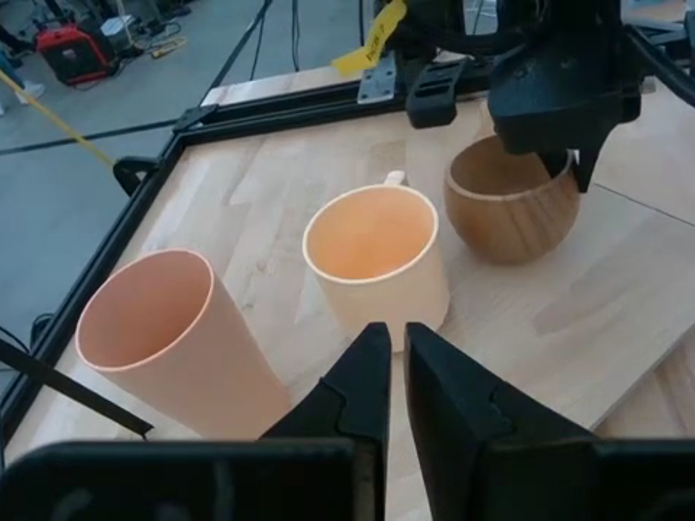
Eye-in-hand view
**Question:** Compare the depth of the spot at column 103, row 135 and the spot at column 242, row 340; which is closer to the camera?
**Answer:** The spot at column 242, row 340

**Question:** depth from camera for the tan mug near column 510, row 203
(in feet)
**Answer:** Approx. 1.0 feet

**Question:** i need the depth for the spot at column 51, row 84
(in feet)
**Answer:** Approx. 13.1 feet

**Question:** What's the depth to the spot at column 694, row 217 (feet)?
**Answer:** Approx. 1.3 feet

**Question:** The spot at column 261, row 421 — depth (feet)?
**Answer:** Approx. 1.0 feet

